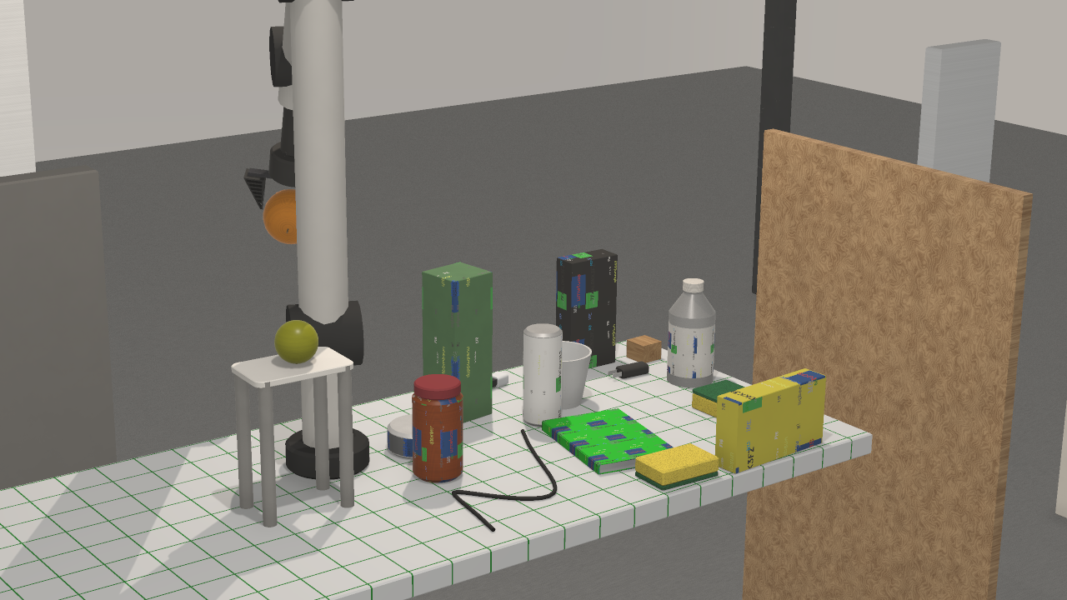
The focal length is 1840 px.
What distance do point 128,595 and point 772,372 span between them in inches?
52.63

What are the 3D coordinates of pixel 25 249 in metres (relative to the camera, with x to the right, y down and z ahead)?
(-0.956, -0.095, 3.466)

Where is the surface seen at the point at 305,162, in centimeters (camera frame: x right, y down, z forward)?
(-27.7, -16.6, 223.6)

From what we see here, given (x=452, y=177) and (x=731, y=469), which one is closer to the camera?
(x=731, y=469)

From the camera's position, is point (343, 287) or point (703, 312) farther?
point (703, 312)

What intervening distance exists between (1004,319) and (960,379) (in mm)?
131

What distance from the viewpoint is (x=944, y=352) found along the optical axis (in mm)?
2733

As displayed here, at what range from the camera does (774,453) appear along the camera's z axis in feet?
7.910

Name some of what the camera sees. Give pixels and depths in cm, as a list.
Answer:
- bottle (691,337): 265.1 cm
- block (643,349): 276.7 cm

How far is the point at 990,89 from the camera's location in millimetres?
5000

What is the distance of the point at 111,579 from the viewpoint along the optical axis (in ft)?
6.769

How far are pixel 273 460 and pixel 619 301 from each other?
3075 millimetres

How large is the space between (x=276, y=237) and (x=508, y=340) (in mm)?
2234

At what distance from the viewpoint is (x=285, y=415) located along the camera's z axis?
432.2cm

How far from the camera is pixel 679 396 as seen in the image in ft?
8.664

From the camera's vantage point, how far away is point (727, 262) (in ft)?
18.293

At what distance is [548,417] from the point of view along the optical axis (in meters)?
2.514

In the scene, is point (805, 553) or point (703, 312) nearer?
point (703, 312)
